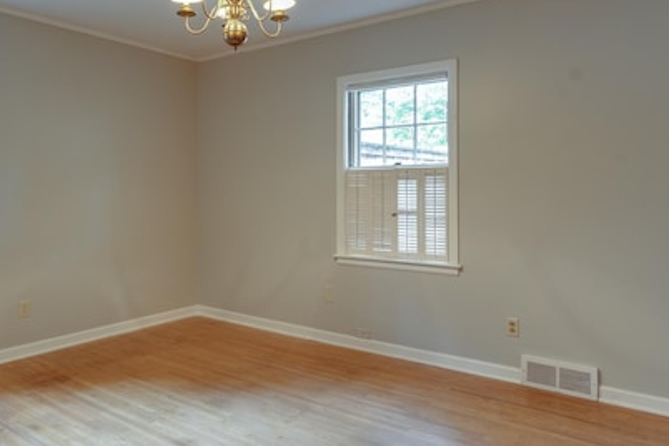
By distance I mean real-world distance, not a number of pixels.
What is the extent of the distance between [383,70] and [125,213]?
2.57 m

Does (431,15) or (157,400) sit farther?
(431,15)

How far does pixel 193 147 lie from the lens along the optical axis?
5.46 meters

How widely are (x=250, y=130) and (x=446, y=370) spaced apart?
266cm

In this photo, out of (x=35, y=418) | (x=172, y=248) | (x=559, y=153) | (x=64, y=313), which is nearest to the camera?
(x=35, y=418)

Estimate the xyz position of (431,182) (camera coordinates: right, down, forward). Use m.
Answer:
(0.70, -0.31, 4.14)

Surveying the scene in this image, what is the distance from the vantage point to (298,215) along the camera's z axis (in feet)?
15.9

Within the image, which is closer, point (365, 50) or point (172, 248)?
point (365, 50)

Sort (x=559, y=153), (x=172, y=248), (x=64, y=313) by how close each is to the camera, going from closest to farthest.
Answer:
(x=559, y=153), (x=64, y=313), (x=172, y=248)

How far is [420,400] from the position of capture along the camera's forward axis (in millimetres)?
3546

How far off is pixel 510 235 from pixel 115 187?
3234mm

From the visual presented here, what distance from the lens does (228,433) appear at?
2.97 m

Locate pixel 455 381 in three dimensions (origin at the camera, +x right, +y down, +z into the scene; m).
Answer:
(0.79, 1.05, 3.89)

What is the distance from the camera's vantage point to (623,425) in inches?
130

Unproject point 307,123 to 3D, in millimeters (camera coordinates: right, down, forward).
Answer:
(-248, -867, 4735)

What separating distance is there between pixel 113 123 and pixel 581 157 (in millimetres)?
3650

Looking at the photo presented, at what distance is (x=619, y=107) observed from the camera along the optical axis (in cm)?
344

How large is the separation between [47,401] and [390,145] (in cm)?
297

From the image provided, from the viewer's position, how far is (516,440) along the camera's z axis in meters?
3.05

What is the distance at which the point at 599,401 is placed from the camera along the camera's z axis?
3.61m

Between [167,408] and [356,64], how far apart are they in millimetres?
2900

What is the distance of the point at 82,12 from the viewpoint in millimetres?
3893

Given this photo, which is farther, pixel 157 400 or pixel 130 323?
pixel 130 323
